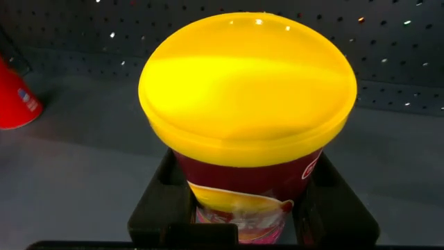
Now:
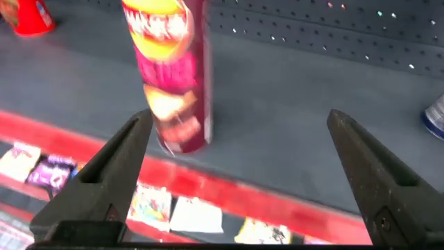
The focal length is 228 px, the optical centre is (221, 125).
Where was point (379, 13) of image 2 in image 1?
[425, 65]
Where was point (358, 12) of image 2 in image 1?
[398, 65]
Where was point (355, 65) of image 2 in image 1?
[395, 117]
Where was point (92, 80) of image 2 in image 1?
[99, 188]
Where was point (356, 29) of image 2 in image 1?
[396, 81]
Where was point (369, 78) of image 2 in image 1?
[416, 132]
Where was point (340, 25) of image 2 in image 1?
[376, 78]
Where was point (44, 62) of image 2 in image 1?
[35, 167]
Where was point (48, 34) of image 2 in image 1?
[37, 121]
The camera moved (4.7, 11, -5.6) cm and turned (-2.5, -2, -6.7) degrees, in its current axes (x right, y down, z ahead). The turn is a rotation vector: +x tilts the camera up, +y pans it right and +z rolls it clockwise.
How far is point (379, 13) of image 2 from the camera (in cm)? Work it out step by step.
Match in image 1: (425, 65)
Lens distortion: small
With the camera's turn undone = (425, 65) rotated by (2.5, 2, 6.7) degrees = (449, 78)
Disparity in x = 449 - 379 = 70 px
Pixels from centre = 449 - 221 = 228 px
Depth = (focal length × move right - pixels from centre × move ahead) / disparity = (228 × 4.7 - 228 × (-5.6)) / 70 = (1071.6 - (-1276.8)) / 70 = 2348.4 / 70 = 33.5 cm
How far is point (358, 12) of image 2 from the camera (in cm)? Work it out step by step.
Match in image 1: (398, 65)
Lens distortion: small
With the camera's turn undone = (398, 65) rotated by (2.5, 2, 6.7) degrees = (420, 75)
Disparity in y = 75 - 12 = 63 px
Pixels from centre = 75 - 125 = -50 px
Depth = (focal length × move down - pixels from centre × move ahead) / disparity = (228 × 11 - (-50) × (-5.6)) / 63 = (2508 - 280) / 63 = 2228 / 63 = 35.4 cm
